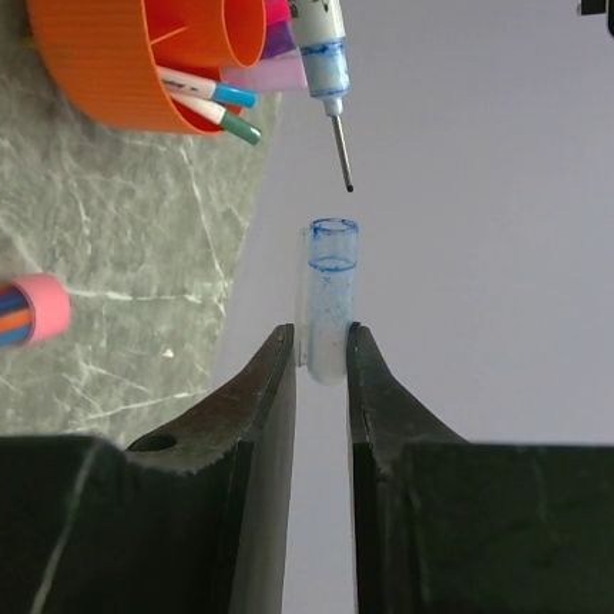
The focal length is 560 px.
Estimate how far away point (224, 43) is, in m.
0.337
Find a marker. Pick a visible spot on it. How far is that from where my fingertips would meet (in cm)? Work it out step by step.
Where the fingertips would meet: at (321, 338), depth ≈ 14.9 cm
Marker: at (211, 111), depth ≈ 37.8 cm
Ahead = object depth - fingertip depth = 37.8 - 14.9 = 22.9 cm
Right of the fingertips ≈ -8.2 cm
Down from the fingertips ≈ -12.5 cm
Straight-line distance = √(ahead² + right² + down²) = √(22.9² + (-8.2)² + (-12.5)²) = 27.3 cm
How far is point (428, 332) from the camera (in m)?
0.577
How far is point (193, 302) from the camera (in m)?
0.567
